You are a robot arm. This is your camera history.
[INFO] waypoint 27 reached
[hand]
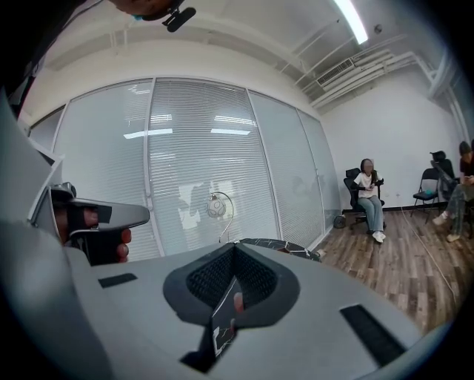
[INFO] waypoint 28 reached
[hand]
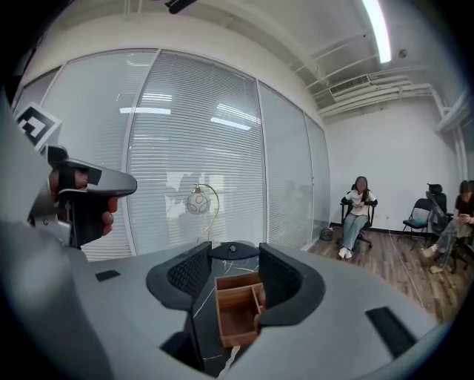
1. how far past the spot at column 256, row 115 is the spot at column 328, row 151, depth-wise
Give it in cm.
106.8
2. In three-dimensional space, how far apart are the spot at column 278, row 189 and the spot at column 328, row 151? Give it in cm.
211.4
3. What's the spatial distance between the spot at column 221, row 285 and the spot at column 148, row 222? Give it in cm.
58.9
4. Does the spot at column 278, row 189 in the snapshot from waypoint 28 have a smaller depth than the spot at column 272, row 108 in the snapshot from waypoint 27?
Yes
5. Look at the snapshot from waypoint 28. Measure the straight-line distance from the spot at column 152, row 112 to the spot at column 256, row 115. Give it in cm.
91.1
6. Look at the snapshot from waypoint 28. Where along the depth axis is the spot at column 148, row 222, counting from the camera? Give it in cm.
57.1
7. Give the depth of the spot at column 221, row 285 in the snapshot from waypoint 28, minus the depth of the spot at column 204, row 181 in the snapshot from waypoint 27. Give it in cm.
-59.6
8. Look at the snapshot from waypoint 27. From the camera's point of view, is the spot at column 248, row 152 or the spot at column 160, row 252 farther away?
spot at column 248, row 152
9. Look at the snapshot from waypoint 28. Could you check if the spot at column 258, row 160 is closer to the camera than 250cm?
Yes
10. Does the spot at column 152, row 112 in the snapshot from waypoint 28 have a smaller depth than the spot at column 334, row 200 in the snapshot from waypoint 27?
Yes
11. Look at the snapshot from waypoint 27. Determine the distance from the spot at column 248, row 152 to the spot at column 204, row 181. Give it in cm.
52.4
